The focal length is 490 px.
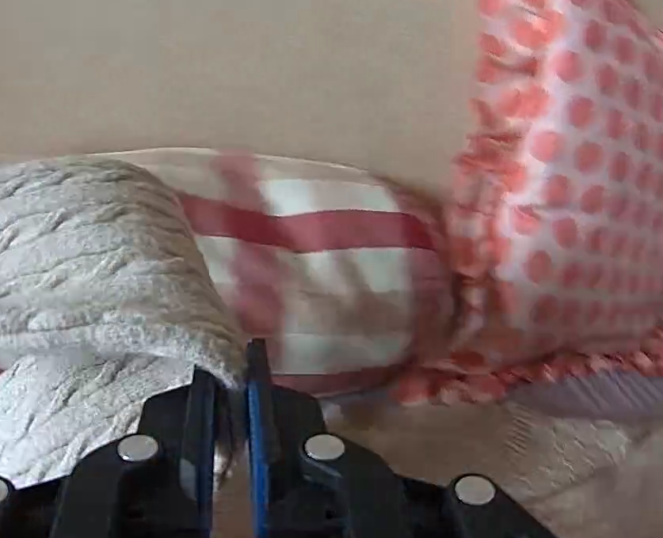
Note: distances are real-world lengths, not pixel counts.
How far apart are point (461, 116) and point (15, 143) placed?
41.9 centimetres

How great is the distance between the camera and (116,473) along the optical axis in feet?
0.220

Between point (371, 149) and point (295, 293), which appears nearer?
point (295, 293)

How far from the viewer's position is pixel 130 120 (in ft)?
1.223

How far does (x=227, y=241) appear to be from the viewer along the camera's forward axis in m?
0.309

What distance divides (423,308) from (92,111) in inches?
12.41

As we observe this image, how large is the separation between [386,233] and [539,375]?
0.269 meters

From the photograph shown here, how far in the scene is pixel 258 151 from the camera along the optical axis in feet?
1.374

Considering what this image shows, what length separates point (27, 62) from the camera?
0.318 metres

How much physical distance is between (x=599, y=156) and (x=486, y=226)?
126 millimetres

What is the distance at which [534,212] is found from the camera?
0.404 meters

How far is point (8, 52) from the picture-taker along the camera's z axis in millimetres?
308

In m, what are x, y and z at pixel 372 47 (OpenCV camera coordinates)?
(0.042, -0.191, 0.393)

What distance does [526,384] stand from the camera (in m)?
0.474

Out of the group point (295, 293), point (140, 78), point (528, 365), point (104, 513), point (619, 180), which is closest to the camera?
point (104, 513)

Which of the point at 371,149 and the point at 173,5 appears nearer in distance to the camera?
the point at 173,5

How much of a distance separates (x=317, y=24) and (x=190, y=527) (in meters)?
0.390

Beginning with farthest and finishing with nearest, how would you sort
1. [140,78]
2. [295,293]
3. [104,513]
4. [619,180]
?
[619,180], [140,78], [295,293], [104,513]

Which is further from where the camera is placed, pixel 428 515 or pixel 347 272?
pixel 347 272

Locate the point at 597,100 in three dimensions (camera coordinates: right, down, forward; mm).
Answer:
(241, -138, 363)

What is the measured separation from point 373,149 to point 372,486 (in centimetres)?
40.2

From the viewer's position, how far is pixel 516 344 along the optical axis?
43.2 cm

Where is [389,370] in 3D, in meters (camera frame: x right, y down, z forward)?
(0.049, 0.083, 0.391)
